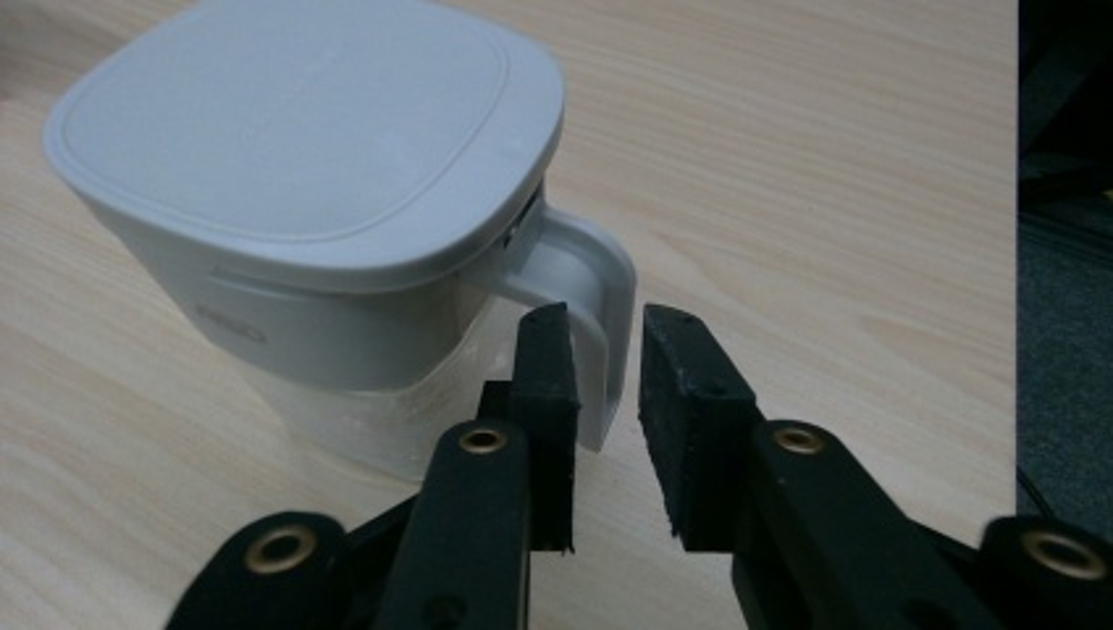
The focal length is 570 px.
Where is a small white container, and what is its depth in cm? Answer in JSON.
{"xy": [303, 145], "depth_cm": 9.8}
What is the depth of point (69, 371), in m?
0.20
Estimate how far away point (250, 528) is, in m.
0.06
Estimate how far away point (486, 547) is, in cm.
5.5
